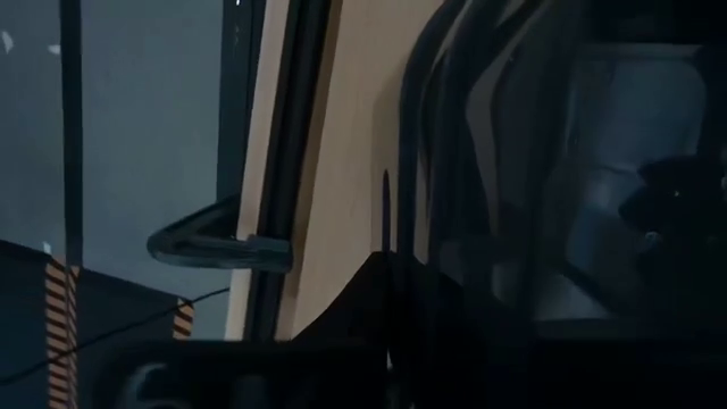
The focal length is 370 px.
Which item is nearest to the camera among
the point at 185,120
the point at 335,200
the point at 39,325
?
the point at 335,200

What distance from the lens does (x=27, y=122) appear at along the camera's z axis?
4.849ft

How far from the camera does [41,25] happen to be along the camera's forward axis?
135.8cm

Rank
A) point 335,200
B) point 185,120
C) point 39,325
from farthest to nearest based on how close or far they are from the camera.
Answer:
1. point 39,325
2. point 185,120
3. point 335,200

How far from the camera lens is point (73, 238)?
1595mm

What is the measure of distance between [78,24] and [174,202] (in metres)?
0.72

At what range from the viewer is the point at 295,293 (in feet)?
0.80

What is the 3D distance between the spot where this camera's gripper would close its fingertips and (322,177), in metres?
0.12

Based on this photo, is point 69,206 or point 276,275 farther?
point 69,206

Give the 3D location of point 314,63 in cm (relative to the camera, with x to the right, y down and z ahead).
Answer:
(-3.1, -8.7, 21.9)

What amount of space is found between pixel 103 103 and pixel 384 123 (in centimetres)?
159.9

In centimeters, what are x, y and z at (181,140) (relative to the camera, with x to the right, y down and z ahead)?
(-69.7, -25.6, 137.8)

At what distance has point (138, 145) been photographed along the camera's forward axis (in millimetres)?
1413

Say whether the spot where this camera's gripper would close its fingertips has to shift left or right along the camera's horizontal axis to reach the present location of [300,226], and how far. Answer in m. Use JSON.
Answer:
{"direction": "left", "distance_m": 0.052}

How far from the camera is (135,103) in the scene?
1.37 m

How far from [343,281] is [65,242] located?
6.263 ft

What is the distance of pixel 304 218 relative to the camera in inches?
9.14

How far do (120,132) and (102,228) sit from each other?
0.44 metres

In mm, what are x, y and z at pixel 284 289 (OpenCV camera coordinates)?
(-55, 54, 248)

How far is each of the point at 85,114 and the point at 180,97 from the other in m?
0.42

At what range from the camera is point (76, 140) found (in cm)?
145.8

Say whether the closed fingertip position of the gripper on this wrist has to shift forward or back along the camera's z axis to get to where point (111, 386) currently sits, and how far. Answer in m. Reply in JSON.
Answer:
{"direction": "back", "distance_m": 0.075}

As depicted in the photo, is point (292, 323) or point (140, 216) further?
point (140, 216)

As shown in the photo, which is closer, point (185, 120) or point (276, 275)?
point (276, 275)

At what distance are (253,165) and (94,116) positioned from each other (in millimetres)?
1562

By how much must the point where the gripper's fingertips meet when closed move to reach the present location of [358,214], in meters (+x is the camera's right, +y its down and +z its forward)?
(-0.015, -0.016, 0.110)

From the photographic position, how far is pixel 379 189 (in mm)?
213
